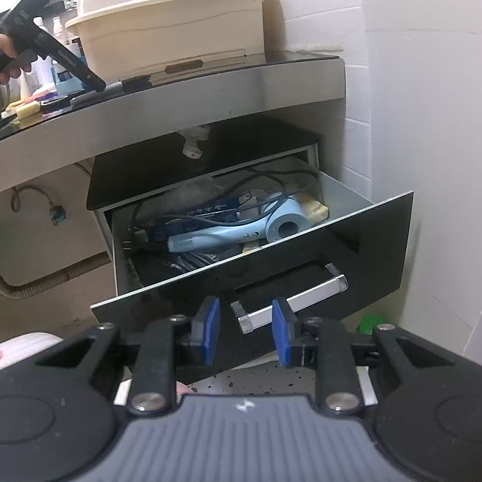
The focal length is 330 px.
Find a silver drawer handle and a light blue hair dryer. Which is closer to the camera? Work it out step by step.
Silver drawer handle: pixel (259, 318), depth: about 36.4 cm
Light blue hair dryer: pixel (288, 220), depth: about 55.1 cm
Comparison: 36.4 < 55.1
Answer: silver drawer handle
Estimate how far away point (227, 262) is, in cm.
35.4
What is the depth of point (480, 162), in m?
0.320
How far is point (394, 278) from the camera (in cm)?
49.1
